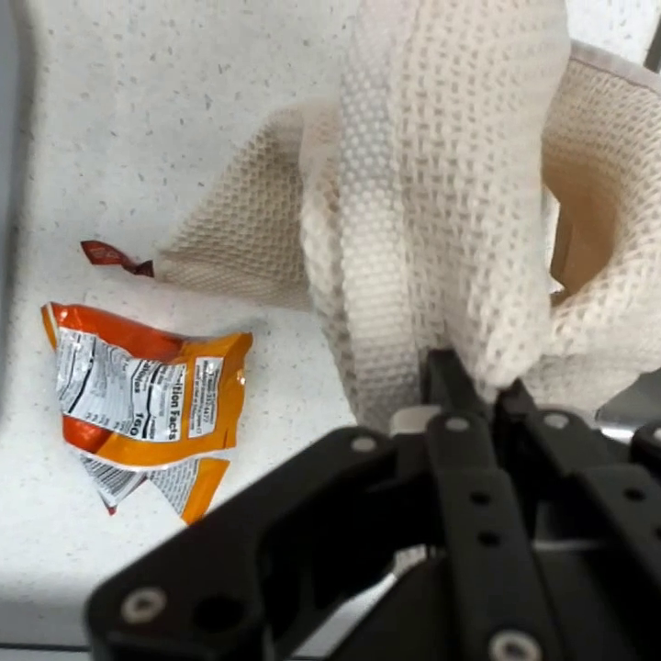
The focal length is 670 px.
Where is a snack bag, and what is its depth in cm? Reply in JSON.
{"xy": [147, 382], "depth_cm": 34.1}
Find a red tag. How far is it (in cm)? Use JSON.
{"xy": [103, 255], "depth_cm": 33.6}
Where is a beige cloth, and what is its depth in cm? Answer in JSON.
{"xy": [372, 218], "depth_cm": 15.7}
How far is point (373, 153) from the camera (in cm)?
15.3
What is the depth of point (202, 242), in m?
0.22
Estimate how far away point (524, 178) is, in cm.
15.1
